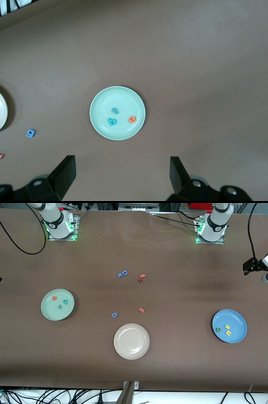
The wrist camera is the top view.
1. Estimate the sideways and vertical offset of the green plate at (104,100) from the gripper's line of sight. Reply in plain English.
Needs 97 millimetres to the left and 13 millimetres up to point at the green plate at (104,100).
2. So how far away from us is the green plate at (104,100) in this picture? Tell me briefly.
About 588 millimetres from the camera.
